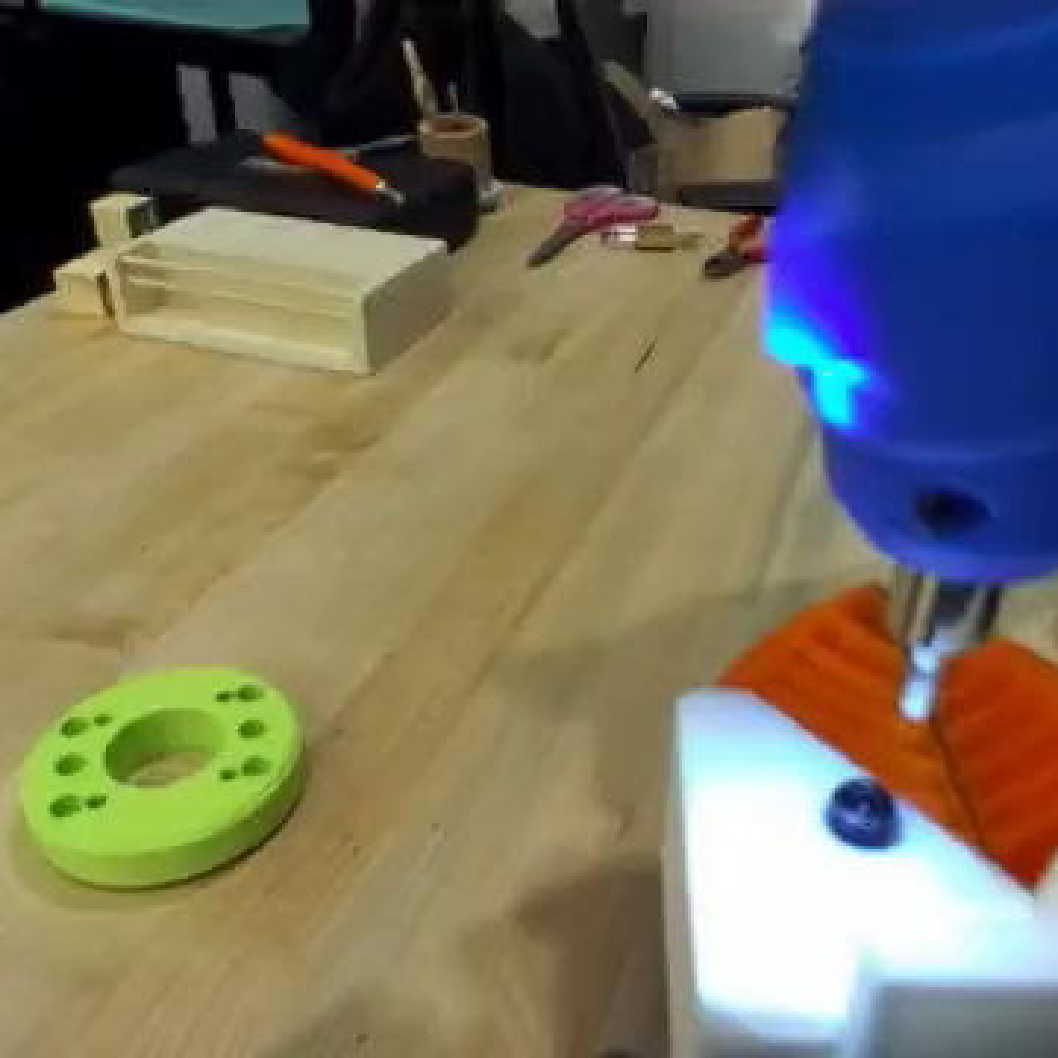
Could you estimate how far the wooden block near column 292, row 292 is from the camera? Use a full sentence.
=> In this image, the depth of the wooden block near column 292, row 292 is roughly 25.6 in.
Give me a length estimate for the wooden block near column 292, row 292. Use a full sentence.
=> The longest visible dimension of the wooden block near column 292, row 292 is 8.3 in.
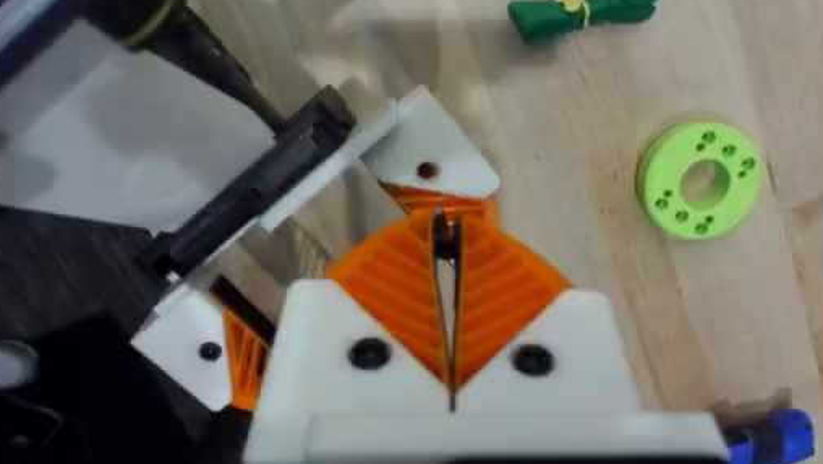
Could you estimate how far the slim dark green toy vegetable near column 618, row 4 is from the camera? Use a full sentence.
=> In this image, the depth of the slim dark green toy vegetable near column 618, row 4 is roughly 15.4 in.
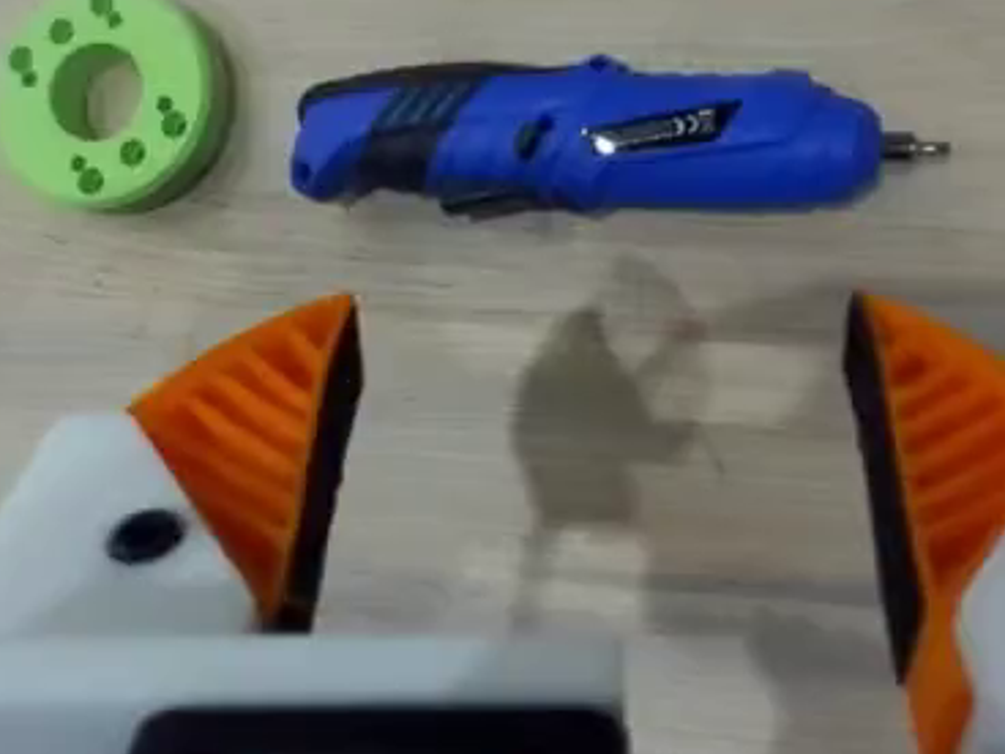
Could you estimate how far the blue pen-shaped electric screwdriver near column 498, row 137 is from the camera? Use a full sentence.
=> In this image, the depth of the blue pen-shaped electric screwdriver near column 498, row 137 is roughly 13.3 in.
